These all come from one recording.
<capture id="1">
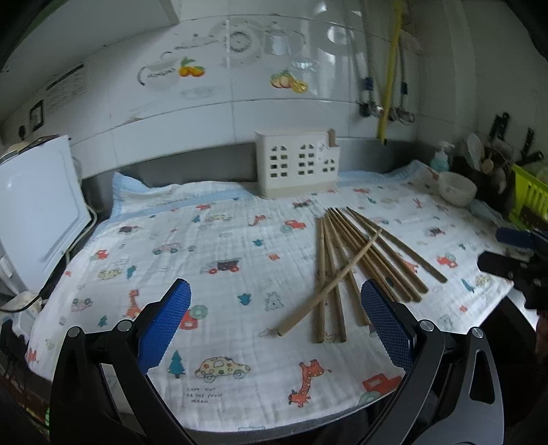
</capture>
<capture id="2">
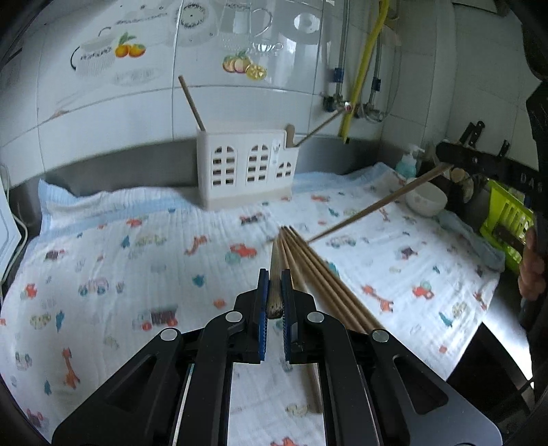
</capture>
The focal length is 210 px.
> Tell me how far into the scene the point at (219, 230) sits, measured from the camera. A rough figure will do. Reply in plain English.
I'd say 13 inches.
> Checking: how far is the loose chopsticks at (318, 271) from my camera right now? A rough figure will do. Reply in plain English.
Around 10 inches.
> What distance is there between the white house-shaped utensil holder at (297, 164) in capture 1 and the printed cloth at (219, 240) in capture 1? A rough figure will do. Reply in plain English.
approx 9 inches
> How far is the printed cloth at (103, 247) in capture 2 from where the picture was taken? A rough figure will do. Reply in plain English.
10 inches or so.
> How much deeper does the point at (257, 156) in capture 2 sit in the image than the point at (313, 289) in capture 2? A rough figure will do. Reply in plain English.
4 inches.
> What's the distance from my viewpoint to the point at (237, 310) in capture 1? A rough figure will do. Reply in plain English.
Roughly 9 inches from the viewpoint.
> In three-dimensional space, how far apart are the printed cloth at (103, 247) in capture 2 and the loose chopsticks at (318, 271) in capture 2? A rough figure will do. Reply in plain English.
I'd say 13 inches.
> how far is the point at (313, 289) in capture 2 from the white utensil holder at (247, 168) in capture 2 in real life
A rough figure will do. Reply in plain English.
My estimate is 9 inches.
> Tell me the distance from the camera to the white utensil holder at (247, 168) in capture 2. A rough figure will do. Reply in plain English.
Somewhere near 14 inches.
